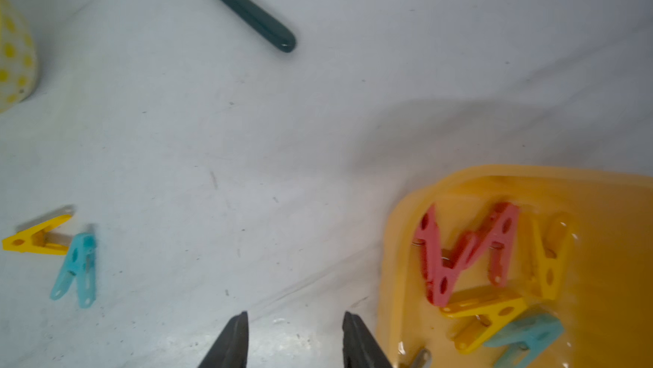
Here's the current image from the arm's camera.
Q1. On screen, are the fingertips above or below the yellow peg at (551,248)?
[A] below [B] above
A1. A

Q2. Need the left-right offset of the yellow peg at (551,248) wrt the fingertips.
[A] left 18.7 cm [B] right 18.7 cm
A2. B

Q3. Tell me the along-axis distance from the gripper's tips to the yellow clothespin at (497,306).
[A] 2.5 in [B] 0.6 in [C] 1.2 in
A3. A

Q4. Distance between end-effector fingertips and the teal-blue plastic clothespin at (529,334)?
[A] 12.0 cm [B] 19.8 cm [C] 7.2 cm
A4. B

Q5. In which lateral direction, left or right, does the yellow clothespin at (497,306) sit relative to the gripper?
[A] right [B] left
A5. A

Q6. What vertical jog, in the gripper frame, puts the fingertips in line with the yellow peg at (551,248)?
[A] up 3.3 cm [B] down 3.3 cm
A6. B

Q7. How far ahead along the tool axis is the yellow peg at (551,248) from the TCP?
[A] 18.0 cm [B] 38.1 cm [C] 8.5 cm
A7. C

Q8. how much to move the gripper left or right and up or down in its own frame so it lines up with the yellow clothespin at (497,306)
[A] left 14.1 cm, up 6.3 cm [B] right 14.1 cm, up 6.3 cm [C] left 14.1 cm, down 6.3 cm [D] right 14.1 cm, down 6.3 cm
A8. D

